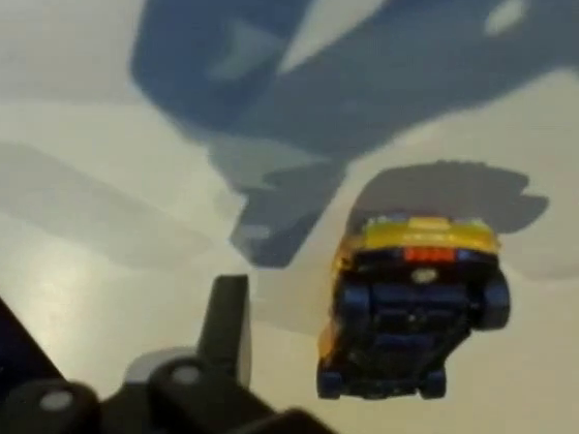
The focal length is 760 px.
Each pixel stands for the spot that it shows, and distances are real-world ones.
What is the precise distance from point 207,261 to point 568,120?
0.262 ft

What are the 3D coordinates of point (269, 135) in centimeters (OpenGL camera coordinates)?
(-0.3, 1.4, -12.9)

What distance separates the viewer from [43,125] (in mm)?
128

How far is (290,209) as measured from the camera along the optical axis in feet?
0.484

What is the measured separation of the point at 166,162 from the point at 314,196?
29mm

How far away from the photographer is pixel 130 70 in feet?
0.384

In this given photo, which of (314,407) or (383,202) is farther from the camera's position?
(314,407)

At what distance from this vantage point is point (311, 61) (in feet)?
0.377

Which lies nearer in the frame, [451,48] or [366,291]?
[451,48]

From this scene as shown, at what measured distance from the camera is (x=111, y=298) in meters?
0.180

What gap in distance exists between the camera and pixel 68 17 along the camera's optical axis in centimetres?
10.8

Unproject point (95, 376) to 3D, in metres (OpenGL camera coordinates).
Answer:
(-0.056, -0.047, -0.221)

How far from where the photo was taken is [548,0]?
0.344 ft

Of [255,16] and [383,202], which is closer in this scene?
[255,16]

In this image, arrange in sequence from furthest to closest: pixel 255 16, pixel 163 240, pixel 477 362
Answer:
1. pixel 477 362
2. pixel 163 240
3. pixel 255 16

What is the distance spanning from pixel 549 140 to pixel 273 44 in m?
0.051

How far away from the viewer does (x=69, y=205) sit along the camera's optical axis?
0.485 feet

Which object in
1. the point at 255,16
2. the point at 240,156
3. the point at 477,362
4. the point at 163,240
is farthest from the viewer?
the point at 477,362

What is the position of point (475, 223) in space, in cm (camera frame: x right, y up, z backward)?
(3.5, -0.1, -14.2)

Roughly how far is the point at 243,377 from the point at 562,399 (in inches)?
5.16

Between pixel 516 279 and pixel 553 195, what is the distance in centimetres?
3.2

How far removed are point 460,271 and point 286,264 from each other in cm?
4.2

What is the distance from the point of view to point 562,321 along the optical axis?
187mm
